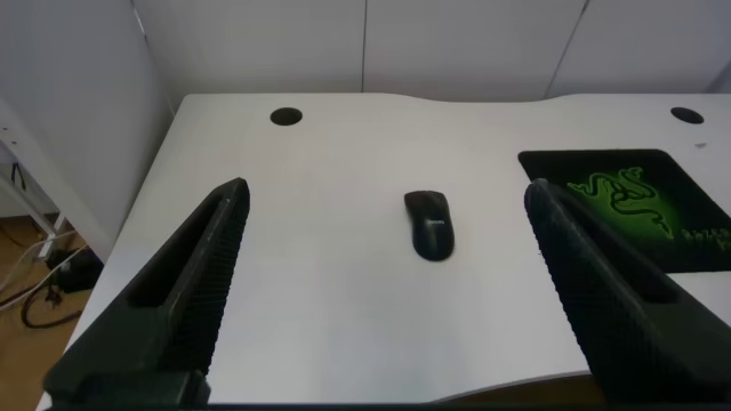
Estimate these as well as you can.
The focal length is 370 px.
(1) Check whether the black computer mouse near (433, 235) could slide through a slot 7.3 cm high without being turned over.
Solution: Yes.
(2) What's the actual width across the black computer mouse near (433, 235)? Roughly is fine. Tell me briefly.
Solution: About 5 cm across.
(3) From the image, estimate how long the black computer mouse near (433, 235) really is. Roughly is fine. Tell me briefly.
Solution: close to 10 cm
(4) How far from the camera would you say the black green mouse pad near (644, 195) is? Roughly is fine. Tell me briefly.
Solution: 57 cm from the camera.
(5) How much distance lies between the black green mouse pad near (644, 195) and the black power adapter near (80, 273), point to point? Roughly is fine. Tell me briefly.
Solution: About 152 cm.
